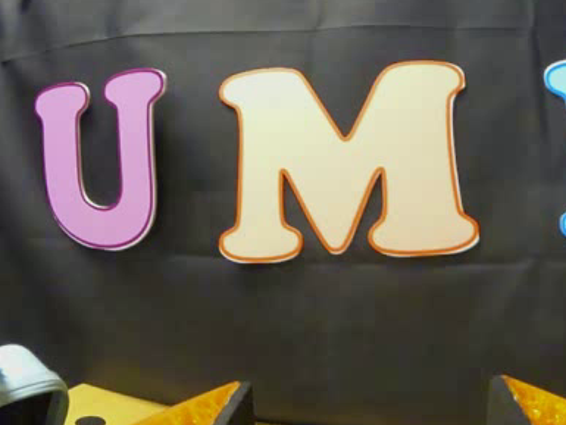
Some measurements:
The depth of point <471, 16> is 64.9 centimeters.
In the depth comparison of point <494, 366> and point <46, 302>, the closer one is point <494, 366>.
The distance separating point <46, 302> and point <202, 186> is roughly 44.2 centimeters.
